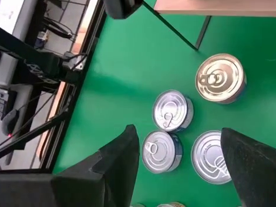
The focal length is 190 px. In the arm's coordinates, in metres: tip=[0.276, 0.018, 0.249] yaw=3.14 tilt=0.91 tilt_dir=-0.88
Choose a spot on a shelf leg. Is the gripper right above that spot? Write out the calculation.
Shelf leg: at (202, 31)
Going straight down, the gripper lands at: (272, 150)
Gap right in the image ~ -0.099 m
Gap up in the image ~ 0.259 m
Image right, in the arm's axes = (cos(yaw), sin(yaw)) = (cos(3.14), sin(3.14)) = (-1.000, 0.002)
Image up, in the arm's axes = (-sin(yaw), cos(yaw)) = (-0.002, -1.000)
Move = gap right * image right + gap up * image up = -0.099 * (-1.000, 0.002) + 0.259 * (-0.002, -1.000) = (0.098, -0.259) m
New position = tip + move = (0.276, 0.018) + (0.098, -0.259) = (0.374, -0.241) m
Distance to move = sqrt(0.098**2 + (-0.259)**2) = 0.277 m
Lined up (within 0.02 m)? 0.277 >= 0.02, so no
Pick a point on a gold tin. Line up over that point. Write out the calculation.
Gold tin: at (220, 77)
Going straight down, the gripper lands at: (272, 150)
Gap right in the image ~ -0.055 m
Gap up in the image ~ 0.122 m
Image right, in the arm's axes = (cos(yaw), sin(yaw)) = (cos(3.14), sin(3.14)) = (-1.000, 0.002)
Image up, in the arm's axes = (-sin(yaw), cos(yaw)) = (-0.002, -1.000)
Move = gap right * image right + gap up * image up = -0.055 * (-1.000, 0.002) + 0.122 * (-0.002, -1.000) = (0.055, -0.122) m
New position = tip + move = (0.276, 0.018) + (0.055, -0.122) = (0.331, -0.104) m
Distance to move = sqrt(0.055**2 + (-0.122)**2) = 0.134 m
Lined up before moving (within 0.02 m)? 0.134 >= 0.02, so no
